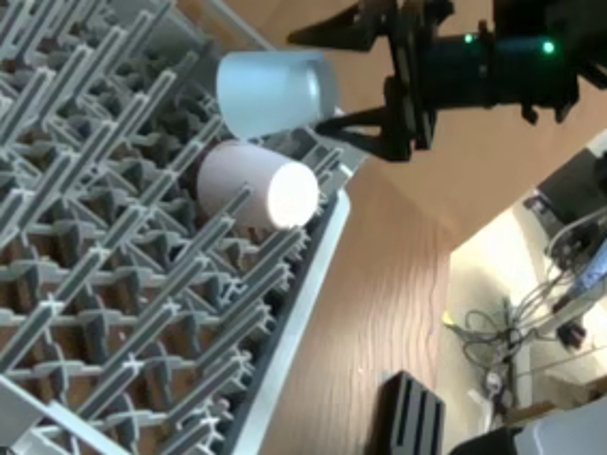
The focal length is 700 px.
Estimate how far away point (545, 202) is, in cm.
399.9
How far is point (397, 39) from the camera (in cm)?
50.1
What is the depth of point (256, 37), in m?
0.713
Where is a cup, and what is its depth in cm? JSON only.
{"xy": [275, 86], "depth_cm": 56.0}
